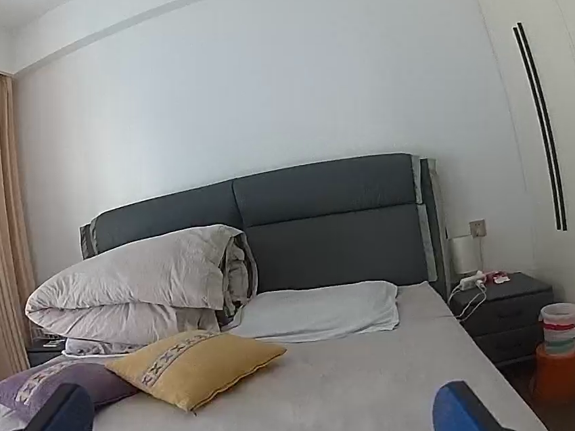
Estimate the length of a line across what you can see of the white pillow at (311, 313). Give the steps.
Physical size ≈ 69.3 cm
Edge pixels: (235, 322), (395, 305)
Size in the image = sqrt((395 - 235)^2 + (322 - 305)^2) = 161 px
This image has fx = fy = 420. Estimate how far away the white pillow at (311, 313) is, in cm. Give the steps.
Distance from the camera = focal length * physical size / size in the image = 420 * 69.3 / 161 = 180.8 cm
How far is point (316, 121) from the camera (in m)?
2.293
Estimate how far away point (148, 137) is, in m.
2.492
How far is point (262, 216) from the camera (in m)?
2.245
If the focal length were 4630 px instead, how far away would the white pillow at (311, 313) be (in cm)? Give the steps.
Distance from the camera = focal length * physical size / size in the image = 4630 * 69.3 / 161 = 1992.9 cm
